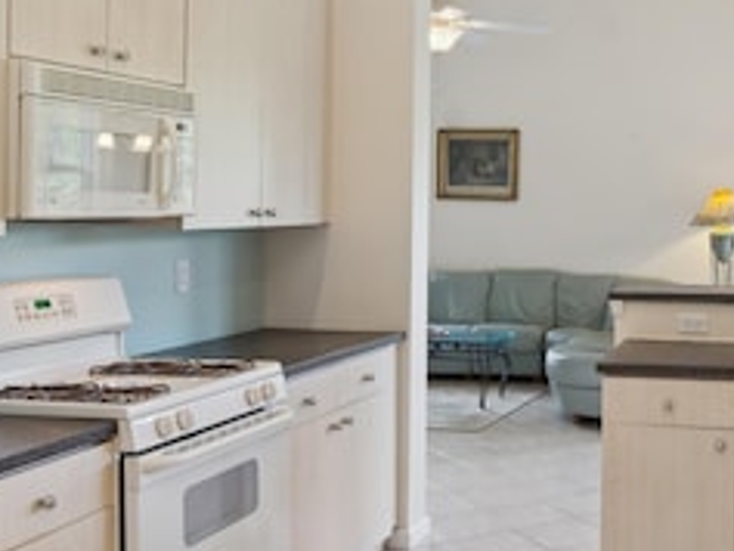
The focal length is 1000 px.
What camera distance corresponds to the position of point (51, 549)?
2426 mm

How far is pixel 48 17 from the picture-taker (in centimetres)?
278

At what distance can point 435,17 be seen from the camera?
529cm

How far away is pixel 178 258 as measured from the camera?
3774 mm

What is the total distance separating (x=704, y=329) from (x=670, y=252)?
3.96 m

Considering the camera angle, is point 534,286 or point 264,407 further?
point 534,286

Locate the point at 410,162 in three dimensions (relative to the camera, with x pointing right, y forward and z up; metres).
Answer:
(0.18, 3.94, 0.44)

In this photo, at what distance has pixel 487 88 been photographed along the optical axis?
7.91m

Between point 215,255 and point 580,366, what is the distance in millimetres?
3039

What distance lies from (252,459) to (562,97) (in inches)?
210

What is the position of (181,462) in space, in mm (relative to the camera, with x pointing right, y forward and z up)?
(-426, 2674, -452)

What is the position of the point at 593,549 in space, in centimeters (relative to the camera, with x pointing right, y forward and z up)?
(91, 400, -110)

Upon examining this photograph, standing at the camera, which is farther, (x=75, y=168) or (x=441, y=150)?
(x=441, y=150)

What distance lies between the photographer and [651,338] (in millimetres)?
3626

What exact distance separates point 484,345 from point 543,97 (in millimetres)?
2183

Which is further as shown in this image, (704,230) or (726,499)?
(704,230)

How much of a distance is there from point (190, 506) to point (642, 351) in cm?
154

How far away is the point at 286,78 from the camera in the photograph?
3.75 meters

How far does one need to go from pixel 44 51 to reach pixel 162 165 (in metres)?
0.52

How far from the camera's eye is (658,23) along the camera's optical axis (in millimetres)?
7286

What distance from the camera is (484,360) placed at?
23.5ft
